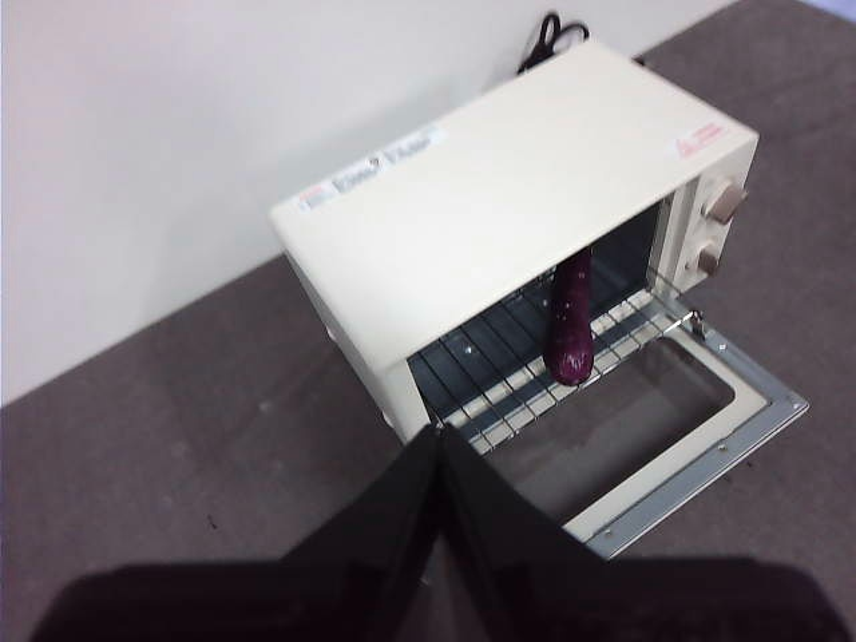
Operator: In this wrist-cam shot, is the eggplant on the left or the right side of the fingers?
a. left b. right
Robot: b.
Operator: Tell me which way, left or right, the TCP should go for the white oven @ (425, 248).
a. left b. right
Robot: a.
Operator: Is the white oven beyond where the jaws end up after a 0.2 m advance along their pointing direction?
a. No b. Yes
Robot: b.
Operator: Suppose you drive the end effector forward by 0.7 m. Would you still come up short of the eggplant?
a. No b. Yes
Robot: a.
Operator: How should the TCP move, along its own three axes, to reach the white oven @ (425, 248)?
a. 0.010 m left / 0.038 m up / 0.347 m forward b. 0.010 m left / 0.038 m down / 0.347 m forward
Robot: b.
